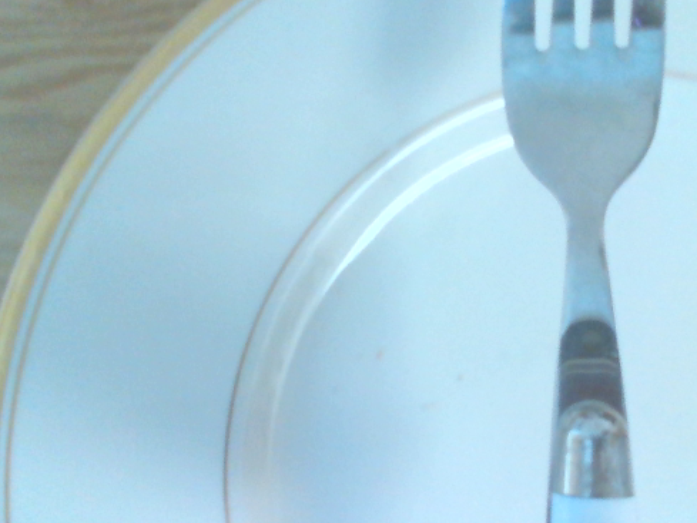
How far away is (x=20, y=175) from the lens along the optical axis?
0.17 meters

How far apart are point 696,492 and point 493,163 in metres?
0.08

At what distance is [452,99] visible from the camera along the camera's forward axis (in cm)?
17.9

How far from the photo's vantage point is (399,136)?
0.589 feet

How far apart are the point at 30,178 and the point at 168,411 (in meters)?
0.05

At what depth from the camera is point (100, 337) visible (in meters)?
0.17

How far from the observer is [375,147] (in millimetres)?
179

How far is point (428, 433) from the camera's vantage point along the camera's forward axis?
181mm

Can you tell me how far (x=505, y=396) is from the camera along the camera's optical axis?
0.598 ft

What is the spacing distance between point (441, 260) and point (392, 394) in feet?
0.10

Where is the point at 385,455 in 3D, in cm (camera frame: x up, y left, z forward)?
(-4.0, -0.8, 18.0)

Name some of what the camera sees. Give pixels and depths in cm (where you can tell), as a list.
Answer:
- fork (585,220)
- plate (213,364): 17.5 cm

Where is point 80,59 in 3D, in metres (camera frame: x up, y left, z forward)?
(0.040, 0.053, 0.175)

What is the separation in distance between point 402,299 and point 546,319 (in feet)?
0.10

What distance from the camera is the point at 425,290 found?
0.18 metres
